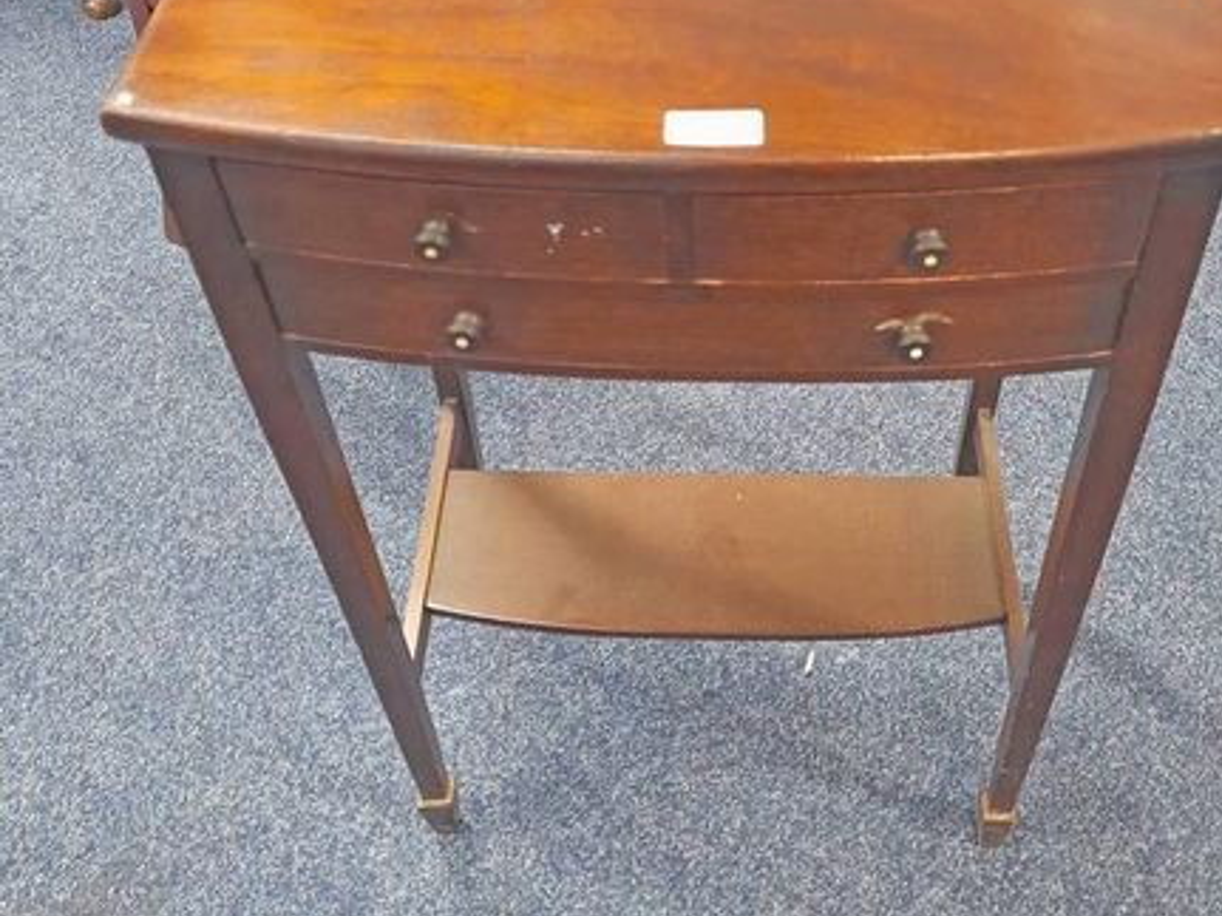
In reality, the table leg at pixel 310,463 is 1.2 in wide.
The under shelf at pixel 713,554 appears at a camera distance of 57.6 in.
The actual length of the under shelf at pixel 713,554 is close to 16.1 in.
